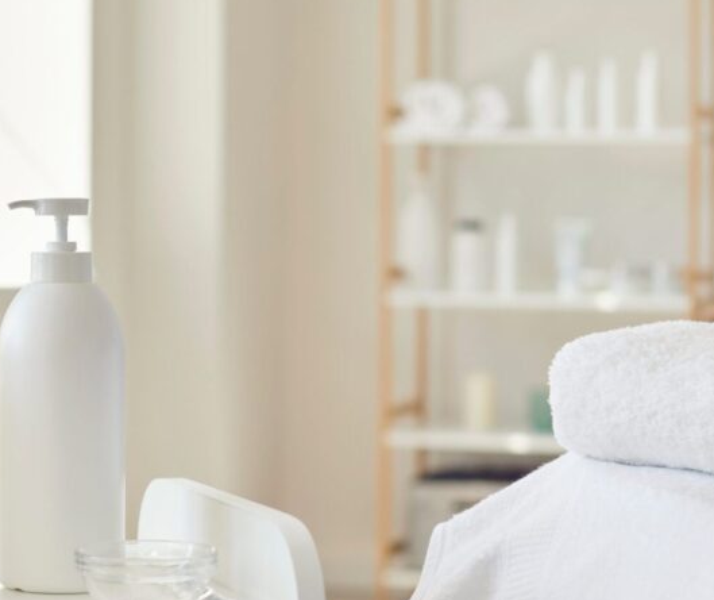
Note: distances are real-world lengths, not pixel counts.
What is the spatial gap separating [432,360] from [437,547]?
3.22 metres

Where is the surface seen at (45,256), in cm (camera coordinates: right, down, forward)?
(-22, -3, 137)

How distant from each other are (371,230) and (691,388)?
11.1 feet

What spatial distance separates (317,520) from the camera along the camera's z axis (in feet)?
15.7

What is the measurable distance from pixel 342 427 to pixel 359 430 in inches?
1.8

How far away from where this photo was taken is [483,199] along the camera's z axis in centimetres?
467

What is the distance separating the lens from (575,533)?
1.39m

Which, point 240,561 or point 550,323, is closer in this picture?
point 240,561

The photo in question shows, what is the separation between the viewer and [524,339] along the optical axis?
4.64 m

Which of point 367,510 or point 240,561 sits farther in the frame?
point 367,510

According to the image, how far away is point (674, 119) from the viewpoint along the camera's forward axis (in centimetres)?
453

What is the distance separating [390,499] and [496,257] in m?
0.65

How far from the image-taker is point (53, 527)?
1.34 meters

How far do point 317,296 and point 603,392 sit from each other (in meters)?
3.37

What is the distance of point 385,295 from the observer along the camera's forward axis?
437 centimetres

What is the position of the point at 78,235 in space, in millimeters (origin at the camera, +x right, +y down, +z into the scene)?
(-605, -139, 4150)

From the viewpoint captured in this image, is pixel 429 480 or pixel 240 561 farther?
pixel 429 480

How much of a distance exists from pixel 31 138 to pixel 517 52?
1.22 m

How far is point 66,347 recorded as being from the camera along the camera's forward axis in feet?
4.39

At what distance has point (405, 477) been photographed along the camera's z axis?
187 inches

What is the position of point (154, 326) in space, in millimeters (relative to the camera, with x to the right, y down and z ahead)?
(-466, 60, 4390)
